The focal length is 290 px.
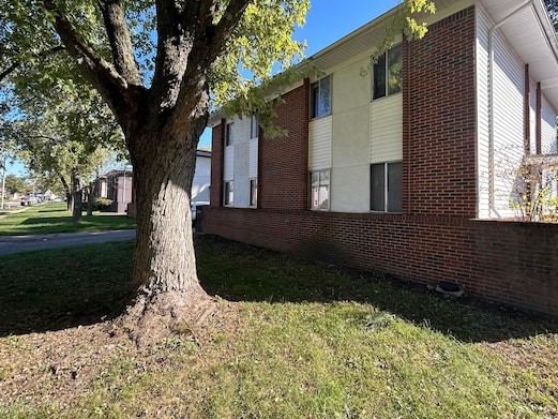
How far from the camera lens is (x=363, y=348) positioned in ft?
12.2

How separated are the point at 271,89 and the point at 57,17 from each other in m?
6.94

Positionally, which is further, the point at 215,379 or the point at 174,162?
the point at 174,162

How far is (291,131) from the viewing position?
9.93m

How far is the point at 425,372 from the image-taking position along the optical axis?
327 cm

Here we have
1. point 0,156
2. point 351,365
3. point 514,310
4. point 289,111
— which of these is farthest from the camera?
point 0,156

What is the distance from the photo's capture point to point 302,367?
3.35 m

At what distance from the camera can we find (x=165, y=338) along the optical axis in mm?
3842

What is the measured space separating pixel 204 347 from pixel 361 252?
4955 millimetres

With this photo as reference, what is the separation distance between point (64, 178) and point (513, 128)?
2674cm

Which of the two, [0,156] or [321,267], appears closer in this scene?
[321,267]

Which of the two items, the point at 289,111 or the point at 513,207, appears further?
the point at 289,111

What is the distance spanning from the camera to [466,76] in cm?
567

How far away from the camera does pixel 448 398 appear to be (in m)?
2.88

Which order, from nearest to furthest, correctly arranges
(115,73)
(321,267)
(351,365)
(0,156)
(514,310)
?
(351,365), (115,73), (514,310), (321,267), (0,156)

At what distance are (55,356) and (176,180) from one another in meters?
2.47

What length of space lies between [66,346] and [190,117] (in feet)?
10.6

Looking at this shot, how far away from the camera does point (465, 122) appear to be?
5707 mm

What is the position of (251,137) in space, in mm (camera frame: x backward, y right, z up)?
(-12224, -1167, 3041)

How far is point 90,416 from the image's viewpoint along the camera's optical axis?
2.63 metres

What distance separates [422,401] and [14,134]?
60.4 feet

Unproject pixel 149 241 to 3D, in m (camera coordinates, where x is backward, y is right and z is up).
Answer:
(-4.26, -1.84, -0.44)

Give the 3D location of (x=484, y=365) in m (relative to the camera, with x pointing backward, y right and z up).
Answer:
(-3.42, 2.33, -1.76)
